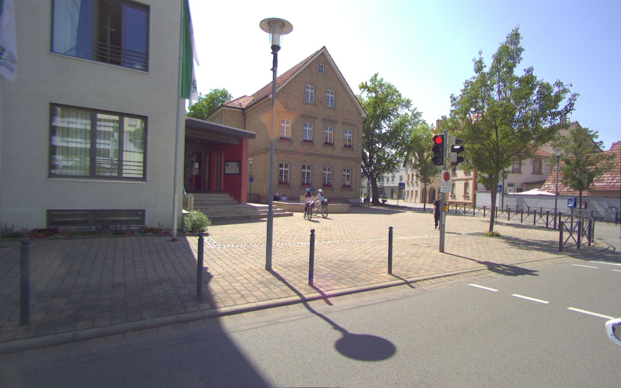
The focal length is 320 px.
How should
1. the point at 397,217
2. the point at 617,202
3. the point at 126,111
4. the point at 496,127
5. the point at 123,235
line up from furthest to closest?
the point at 617,202
the point at 397,217
the point at 496,127
the point at 126,111
the point at 123,235

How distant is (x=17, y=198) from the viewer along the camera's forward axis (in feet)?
27.2

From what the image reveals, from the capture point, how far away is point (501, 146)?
12437 millimetres

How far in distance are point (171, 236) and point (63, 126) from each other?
4595mm

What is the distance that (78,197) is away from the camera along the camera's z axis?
896 centimetres

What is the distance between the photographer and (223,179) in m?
18.3

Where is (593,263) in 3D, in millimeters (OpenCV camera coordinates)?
(6897, 1574, 7818)

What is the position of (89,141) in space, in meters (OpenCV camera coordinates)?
(-6.47, -1.51, 9.21)

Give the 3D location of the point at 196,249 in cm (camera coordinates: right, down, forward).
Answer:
(-269, 118, 737)

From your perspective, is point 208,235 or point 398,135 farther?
point 398,135

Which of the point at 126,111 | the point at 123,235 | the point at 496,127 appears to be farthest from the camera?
the point at 496,127

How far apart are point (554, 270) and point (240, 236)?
7.78m

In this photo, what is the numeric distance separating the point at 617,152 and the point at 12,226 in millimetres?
45336

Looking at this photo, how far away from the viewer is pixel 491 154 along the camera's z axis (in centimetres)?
1319

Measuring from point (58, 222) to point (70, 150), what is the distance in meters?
2.03

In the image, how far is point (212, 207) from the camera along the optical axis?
13920mm

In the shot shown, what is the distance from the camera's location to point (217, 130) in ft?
54.1

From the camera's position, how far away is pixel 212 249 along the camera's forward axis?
24.7 ft

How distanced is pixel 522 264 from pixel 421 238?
12.4 feet

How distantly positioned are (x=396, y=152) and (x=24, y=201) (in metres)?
38.4

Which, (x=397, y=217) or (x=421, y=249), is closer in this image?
(x=421, y=249)

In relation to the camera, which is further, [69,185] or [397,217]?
[397,217]

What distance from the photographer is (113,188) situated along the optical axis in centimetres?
942
